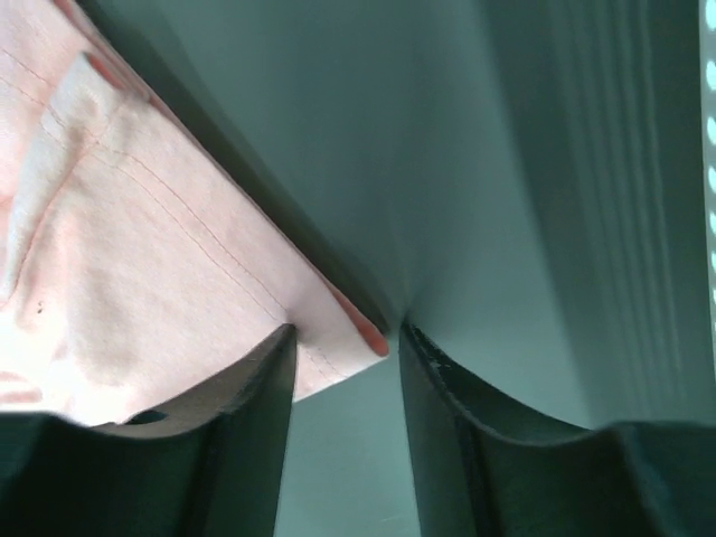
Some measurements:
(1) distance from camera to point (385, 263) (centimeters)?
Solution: 13.6 centimeters.
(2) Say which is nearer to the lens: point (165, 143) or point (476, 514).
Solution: Point (476, 514).
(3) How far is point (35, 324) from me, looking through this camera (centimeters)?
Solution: 16.4 centimeters.
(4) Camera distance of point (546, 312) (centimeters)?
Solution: 13.8 centimeters.
